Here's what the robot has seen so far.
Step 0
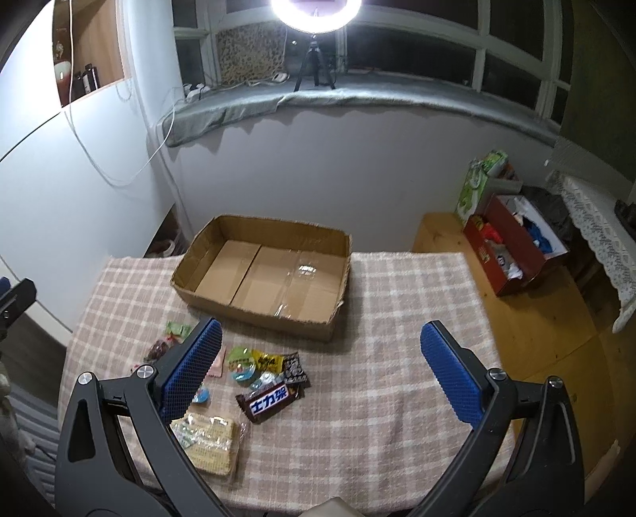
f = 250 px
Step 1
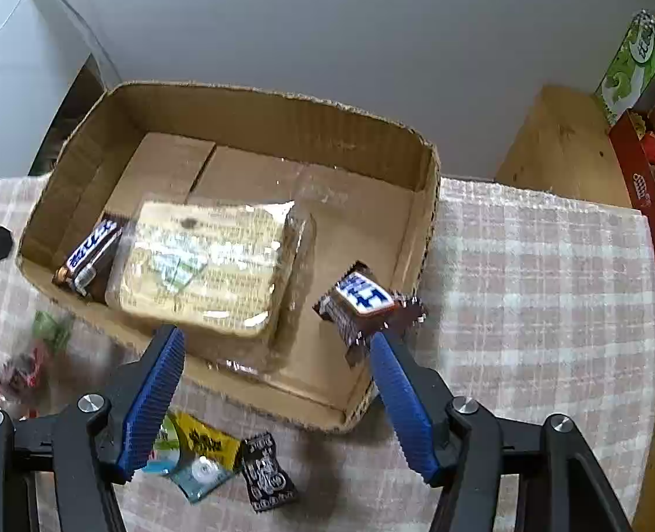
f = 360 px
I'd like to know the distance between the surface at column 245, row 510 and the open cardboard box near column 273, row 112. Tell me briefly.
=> Best guess: 10.4 inches.
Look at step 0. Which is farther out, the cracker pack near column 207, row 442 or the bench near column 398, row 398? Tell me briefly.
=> the bench
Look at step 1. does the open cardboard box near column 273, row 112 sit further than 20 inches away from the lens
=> No.
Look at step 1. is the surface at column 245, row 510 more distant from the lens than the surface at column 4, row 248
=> Yes.
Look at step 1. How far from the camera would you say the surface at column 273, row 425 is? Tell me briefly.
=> I'd say 8.3 inches.
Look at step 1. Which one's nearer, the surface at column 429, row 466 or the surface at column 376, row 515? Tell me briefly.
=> The surface at column 429, row 466 is closer.
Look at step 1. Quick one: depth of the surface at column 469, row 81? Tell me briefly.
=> The camera is 24.5 inches from the surface at column 469, row 81.
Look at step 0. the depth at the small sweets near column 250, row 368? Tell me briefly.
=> Roughly 11.3 inches.
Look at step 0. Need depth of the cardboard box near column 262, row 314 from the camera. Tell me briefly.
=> Somewhere near 11.4 inches.
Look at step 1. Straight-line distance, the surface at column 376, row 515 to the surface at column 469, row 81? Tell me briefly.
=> approx 28.8 inches
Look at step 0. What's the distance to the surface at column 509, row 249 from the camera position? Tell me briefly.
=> Maybe 24.7 inches.
